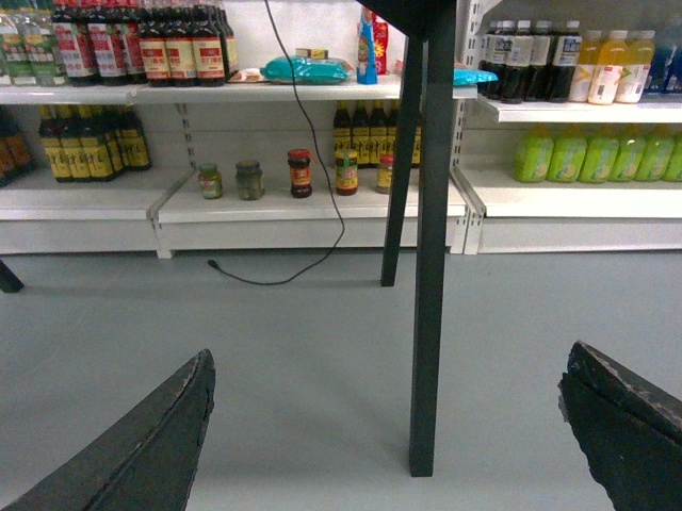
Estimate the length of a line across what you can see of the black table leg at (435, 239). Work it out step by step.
True span ≈ 4.0 cm
Opposite edges: (418, 238), (445, 240)
Span in the image = √((445 - 418)² + (240 - 238)²) = 27 px
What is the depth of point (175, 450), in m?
0.079
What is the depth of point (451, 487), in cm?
68.9
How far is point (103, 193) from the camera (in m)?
1.350
